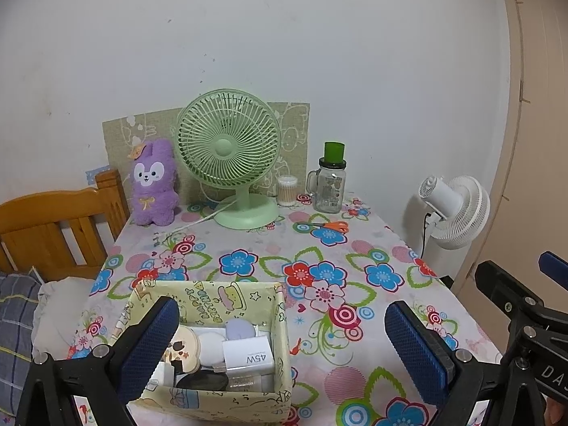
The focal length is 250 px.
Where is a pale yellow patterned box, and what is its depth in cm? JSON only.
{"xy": [213, 300], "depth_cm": 30.8}
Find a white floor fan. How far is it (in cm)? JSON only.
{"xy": [453, 211], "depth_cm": 71.7}
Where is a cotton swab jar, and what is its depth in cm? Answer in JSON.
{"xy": [285, 189], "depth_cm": 68.1}
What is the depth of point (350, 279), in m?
0.450
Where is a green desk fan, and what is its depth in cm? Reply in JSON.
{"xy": [228, 156], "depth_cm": 46.0}
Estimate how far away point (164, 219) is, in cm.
59.9
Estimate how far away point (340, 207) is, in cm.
67.1
